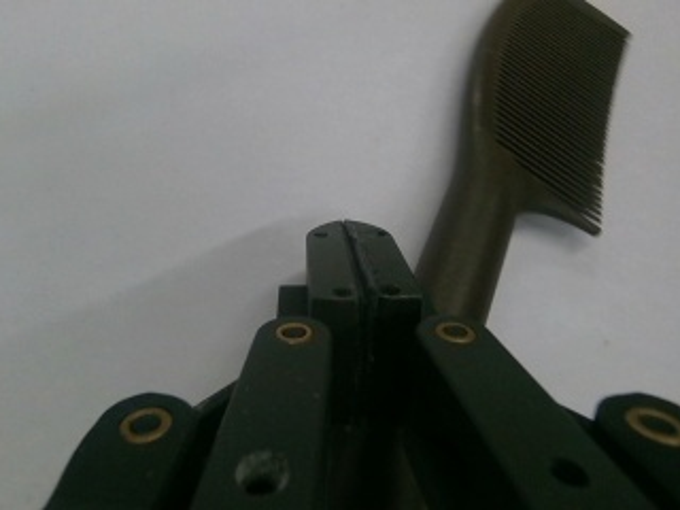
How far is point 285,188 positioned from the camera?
122 mm

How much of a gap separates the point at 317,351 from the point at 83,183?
0.248ft

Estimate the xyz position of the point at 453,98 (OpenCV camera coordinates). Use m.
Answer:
(0.036, -0.050, 0.153)

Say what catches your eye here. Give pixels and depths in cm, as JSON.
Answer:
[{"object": "comb", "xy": [528, 137], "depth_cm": 13.8}]

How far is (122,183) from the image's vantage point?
0.355 feet

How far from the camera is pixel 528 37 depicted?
0.550 ft

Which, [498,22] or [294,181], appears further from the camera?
[498,22]

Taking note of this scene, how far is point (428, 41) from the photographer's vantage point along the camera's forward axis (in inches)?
6.33

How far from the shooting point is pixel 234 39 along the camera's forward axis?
13.6cm

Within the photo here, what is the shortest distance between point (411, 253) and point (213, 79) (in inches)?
2.93

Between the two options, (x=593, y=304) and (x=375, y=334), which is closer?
(x=375, y=334)

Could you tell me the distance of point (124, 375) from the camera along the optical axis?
0.093 m

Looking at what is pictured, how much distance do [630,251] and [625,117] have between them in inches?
2.20

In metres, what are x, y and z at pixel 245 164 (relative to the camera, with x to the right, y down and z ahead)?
(-0.025, -0.024, 0.121)

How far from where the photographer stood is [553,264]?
5.45 inches

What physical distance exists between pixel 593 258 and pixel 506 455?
0.359 feet

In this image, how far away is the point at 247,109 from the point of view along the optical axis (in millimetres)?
128

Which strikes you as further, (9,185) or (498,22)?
(498,22)
